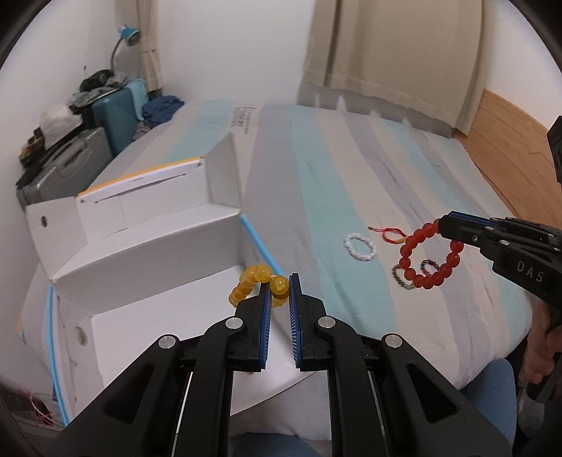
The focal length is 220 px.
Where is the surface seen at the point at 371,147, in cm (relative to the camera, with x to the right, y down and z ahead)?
(41.2, -37.0, 85.0)

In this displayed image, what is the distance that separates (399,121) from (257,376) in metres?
1.535

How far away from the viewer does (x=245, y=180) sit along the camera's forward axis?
0.586m

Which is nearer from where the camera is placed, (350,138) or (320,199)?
(320,199)

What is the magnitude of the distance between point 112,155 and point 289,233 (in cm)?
89.6

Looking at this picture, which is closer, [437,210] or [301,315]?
[301,315]

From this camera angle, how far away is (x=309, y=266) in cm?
39.8

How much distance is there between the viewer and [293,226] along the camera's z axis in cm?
46.9

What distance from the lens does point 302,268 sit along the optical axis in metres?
0.394

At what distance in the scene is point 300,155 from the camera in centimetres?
72.6

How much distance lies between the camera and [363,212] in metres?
0.533

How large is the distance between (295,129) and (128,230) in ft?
2.517

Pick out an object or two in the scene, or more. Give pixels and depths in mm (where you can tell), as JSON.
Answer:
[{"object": "open white box", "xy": [147, 246], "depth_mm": 255}, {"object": "yellow bead bracelet", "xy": [254, 283]}]

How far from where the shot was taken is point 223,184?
1.228ft

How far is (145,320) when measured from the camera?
0.285m

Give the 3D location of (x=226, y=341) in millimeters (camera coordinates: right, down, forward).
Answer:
(-18, 37, 64)

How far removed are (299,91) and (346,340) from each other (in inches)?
50.81
